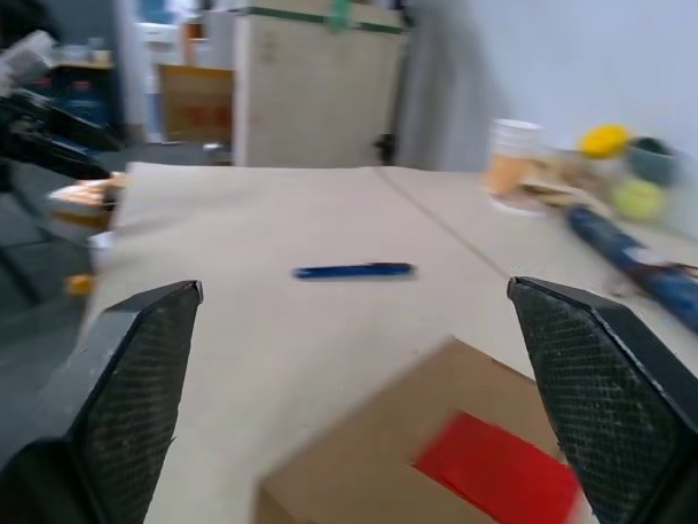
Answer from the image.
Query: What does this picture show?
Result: A gripper with two dark, textured fingers is held over a pale table with a few objects on it, in a cluttered room.
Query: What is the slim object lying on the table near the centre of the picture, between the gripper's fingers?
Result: Pen
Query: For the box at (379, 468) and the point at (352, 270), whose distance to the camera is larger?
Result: The point at (352, 270)
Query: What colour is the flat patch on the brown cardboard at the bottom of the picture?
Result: Bright red
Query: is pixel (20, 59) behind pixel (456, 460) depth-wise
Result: Yes
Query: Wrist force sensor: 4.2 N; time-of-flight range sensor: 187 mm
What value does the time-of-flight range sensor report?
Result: The time-of-flight range sensor reports 187 mm.
